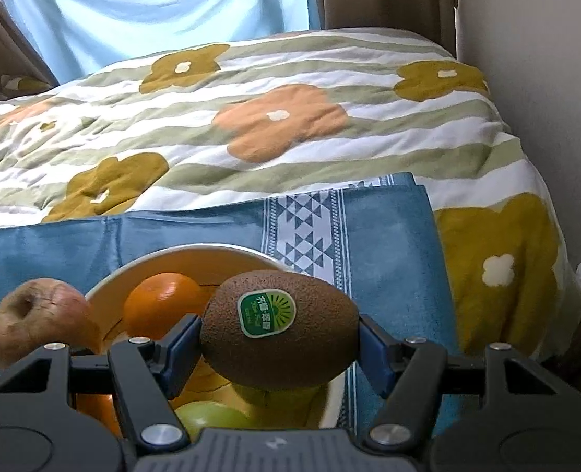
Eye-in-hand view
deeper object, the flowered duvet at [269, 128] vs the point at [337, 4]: The point at [337, 4].
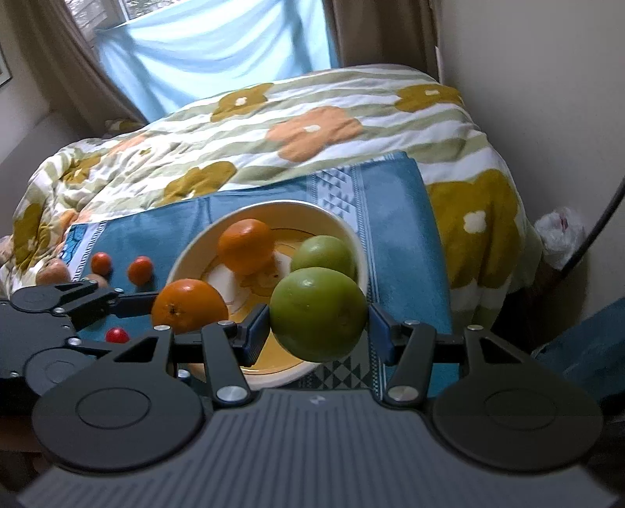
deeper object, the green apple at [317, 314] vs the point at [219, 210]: The point at [219, 210].
